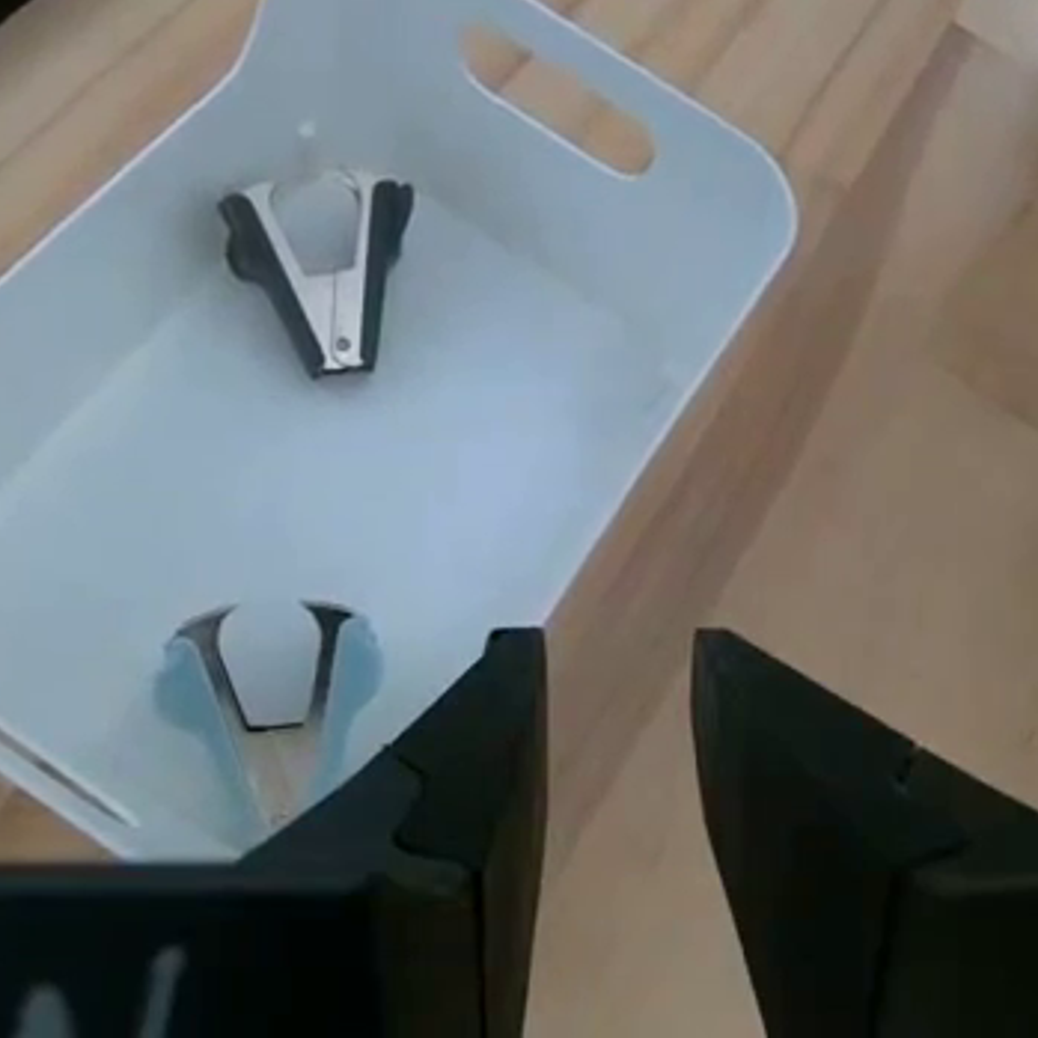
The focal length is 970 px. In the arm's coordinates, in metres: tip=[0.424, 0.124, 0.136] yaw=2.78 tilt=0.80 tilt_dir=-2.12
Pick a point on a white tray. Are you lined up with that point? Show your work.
White tray: at (96, 474)
Spot straight below the gripper: (474, 831)
Error right in the picture ≈ -0.101 m
Error up in the picture ≈ 0.085 m
Picture right, in the arm's axes = (cos(yaw), sin(yaw)) = (cos(2.78), sin(2.78)) = (-0.935, 0.354)
Picture up, in the arm's axes = (-sin(yaw), cos(yaw)) = (-0.354, -0.935)
Move = error right · picture right + error up · picture up = -0.101 · (-0.935, 0.354) + 0.085 · (-0.354, -0.935) = (0.064, -0.115) m
New position = tip + move = (0.424, 0.124) + (0.064, -0.115) = (0.488, 0.009) m
Length of the move = √(0.064² + (-0.115)²) = 0.132 m
Lined up (within 0.02 m)? 0.132 ≥ 0.02, so no
